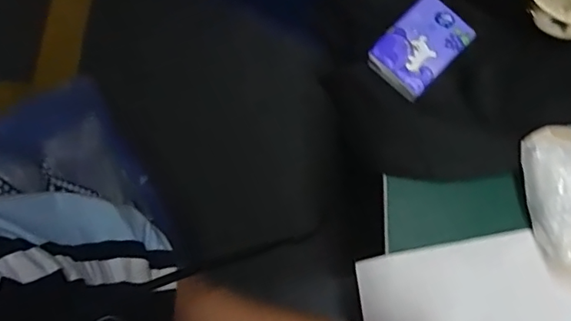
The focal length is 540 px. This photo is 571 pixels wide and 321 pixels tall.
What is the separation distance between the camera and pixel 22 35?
1.43 metres

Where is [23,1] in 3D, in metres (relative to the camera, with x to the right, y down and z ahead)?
(-0.612, -0.379, 1.357)

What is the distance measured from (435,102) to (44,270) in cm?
72.6

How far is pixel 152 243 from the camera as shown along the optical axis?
429 mm

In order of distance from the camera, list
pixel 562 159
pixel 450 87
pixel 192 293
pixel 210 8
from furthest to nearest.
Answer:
pixel 210 8
pixel 450 87
pixel 192 293
pixel 562 159

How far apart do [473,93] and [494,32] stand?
4.15 inches

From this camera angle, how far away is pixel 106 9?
1.44m

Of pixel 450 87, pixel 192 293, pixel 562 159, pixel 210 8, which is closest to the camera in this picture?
pixel 562 159

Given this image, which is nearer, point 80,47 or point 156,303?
point 156,303

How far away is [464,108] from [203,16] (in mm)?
795

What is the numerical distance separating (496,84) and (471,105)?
58 mm

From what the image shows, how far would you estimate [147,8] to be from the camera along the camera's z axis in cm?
142.7

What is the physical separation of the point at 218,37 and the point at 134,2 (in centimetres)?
33.7

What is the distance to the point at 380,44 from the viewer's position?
0.43 m

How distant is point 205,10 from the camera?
1.41 meters

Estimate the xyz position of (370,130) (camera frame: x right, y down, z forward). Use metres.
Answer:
(0.153, -0.054, 0.946)

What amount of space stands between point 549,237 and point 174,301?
0.27 m

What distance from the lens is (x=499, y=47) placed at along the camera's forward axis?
82.4cm

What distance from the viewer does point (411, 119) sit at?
925 mm

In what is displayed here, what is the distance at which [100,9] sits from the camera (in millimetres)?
1446

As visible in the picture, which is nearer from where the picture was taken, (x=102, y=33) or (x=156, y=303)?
(x=156, y=303)

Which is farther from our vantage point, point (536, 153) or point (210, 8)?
point (210, 8)

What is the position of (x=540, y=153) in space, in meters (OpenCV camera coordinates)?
(0.188, -0.004, 0.377)
